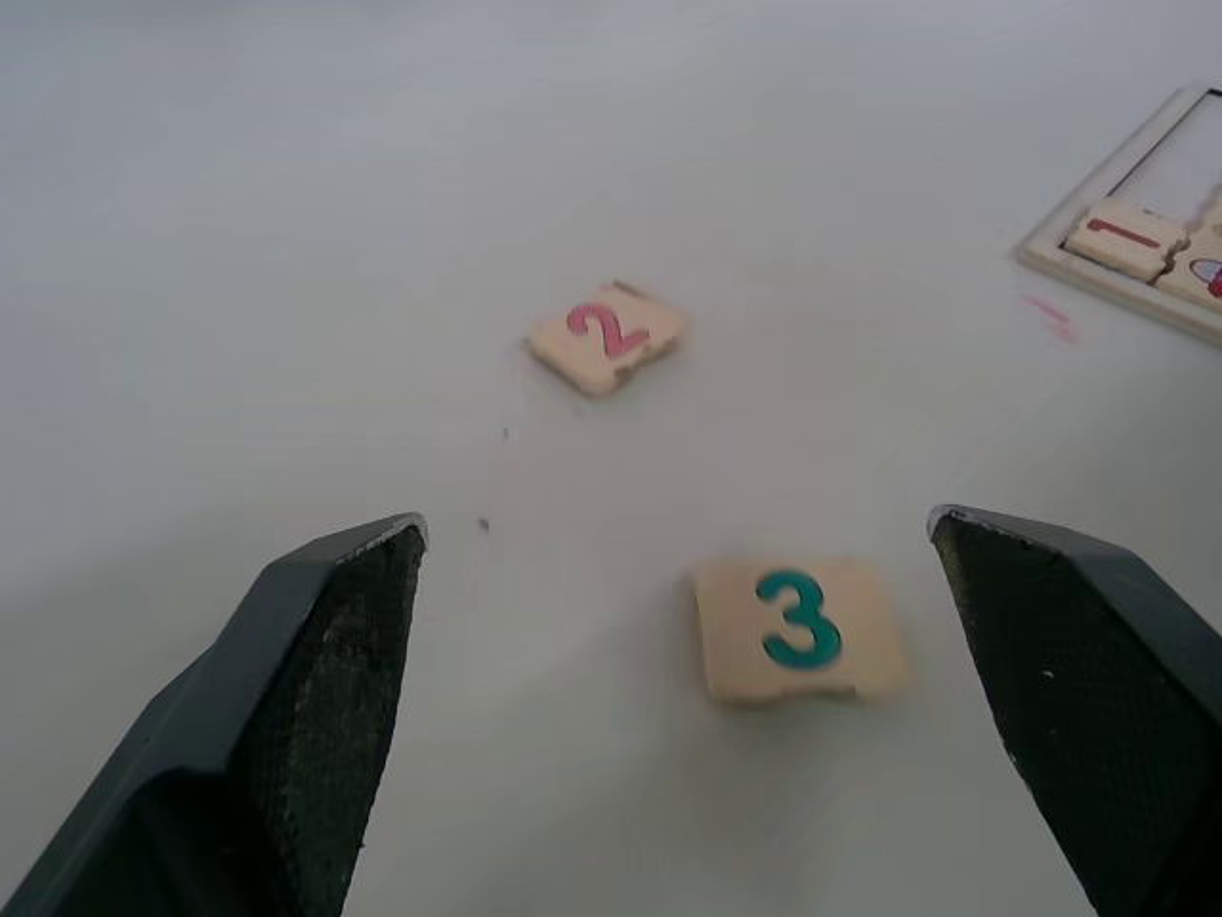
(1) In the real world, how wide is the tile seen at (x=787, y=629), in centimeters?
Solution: It's about 3.6 centimeters across.
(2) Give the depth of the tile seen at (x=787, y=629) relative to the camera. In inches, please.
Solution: Estimated at 5.3 inches.
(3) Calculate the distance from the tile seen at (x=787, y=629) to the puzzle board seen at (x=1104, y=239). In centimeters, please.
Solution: They're about 18.3 centimeters apart.
